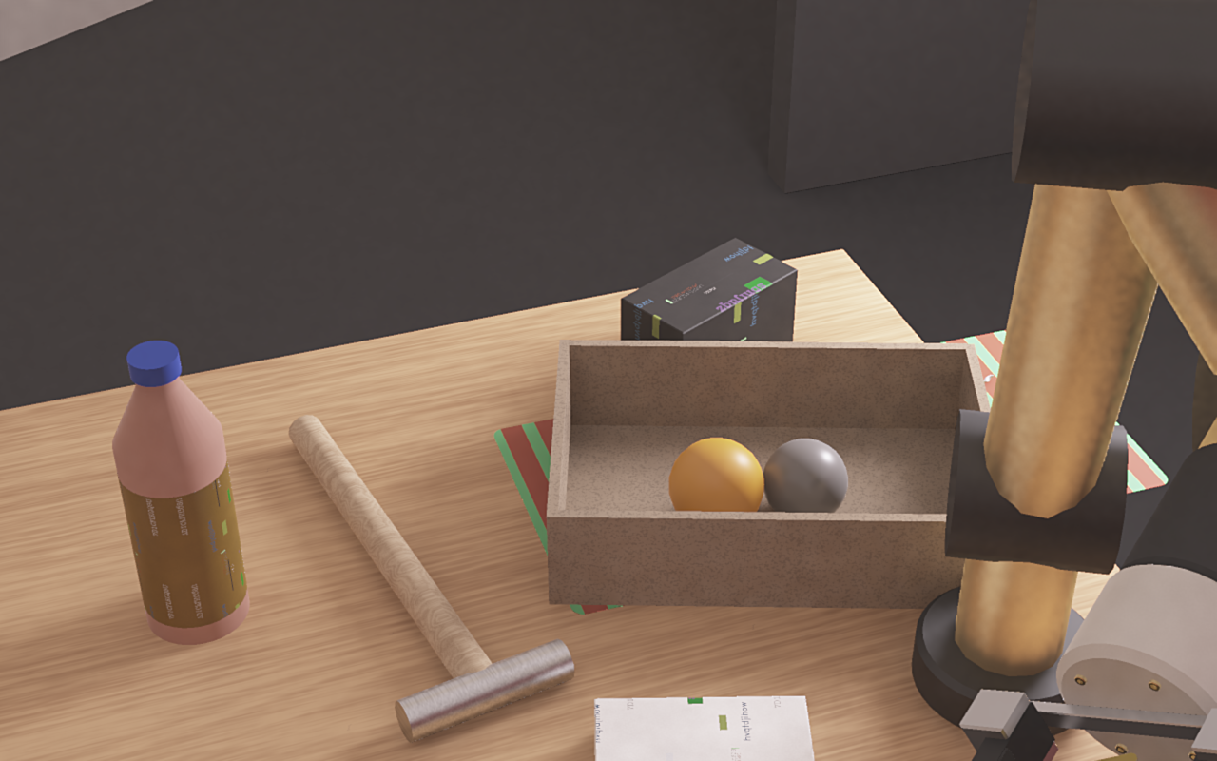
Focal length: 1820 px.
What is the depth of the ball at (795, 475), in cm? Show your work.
Real span: about 5.7 cm
Edges: (763, 475), (847, 475)
Span in pixels = 847 - 763 = 84 px
Distance from the camera = focal length * real span / span in pixels = 1820 * 5.7 / 84 = 123.5 cm
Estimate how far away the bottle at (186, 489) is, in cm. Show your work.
Real span: about 6.6 cm
Edges: (123, 503), (230, 481)
Span in pixels = sqrt((230 - 123)^2 + (503 - 481)^2) = 109 px
Distance from the camera = focal length * real span / span in pixels = 1820 * 6.6 / 109 = 110.2 cm
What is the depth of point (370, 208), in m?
3.29
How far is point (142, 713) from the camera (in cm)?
112.6
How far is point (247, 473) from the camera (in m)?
1.32
